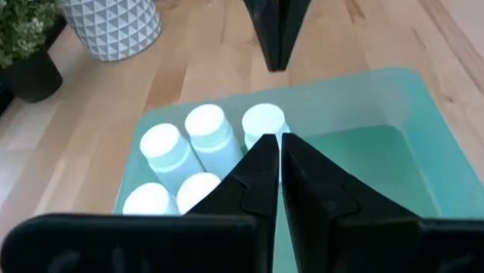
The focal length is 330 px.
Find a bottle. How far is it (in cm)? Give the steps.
Position in the image: (212, 139)
Opposite edges: (195, 150), (233, 131)
Apparent size = sqrt((233 - 195)**2 + (150 - 131)**2) = 42 px
Real size ~ 3.7 cm
Distance = focal length * real size / apparent size = 330 * 3.7 / 42 = 29.1 cm
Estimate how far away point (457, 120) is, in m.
0.32
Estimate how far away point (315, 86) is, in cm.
30.3
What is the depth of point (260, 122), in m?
0.28
